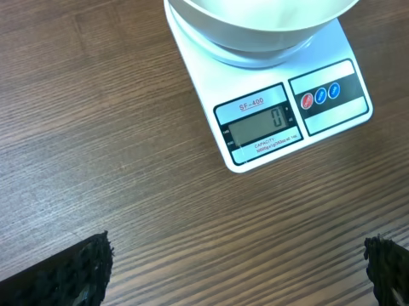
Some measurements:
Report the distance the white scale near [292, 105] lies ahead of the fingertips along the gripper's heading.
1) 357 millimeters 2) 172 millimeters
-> 2
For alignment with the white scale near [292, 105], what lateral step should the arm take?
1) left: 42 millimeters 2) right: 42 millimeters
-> 2
